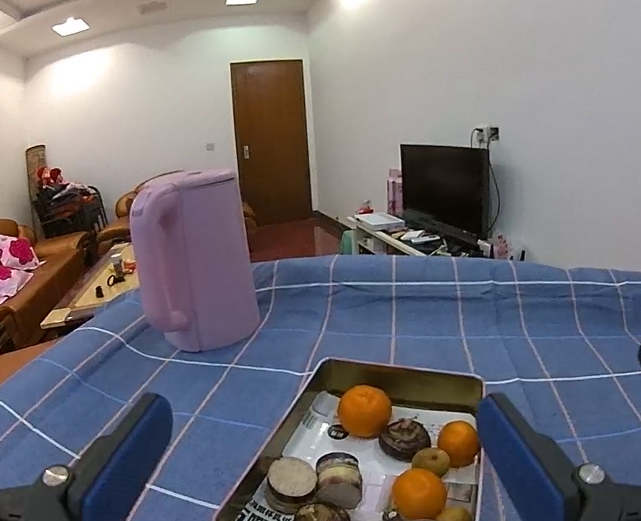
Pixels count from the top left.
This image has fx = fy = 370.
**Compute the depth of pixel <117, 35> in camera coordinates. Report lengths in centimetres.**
Pixel <117, 35> sits about 333 cm away.

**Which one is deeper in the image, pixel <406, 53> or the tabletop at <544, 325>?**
I think pixel <406, 53>.

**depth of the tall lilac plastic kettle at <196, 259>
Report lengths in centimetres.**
The depth is 41 cm.

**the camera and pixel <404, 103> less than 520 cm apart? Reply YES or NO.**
YES

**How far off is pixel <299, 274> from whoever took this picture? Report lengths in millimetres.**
It's about 547 mm away.

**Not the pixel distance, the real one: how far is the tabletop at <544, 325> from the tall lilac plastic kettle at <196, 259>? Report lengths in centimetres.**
It comes to 45 cm.

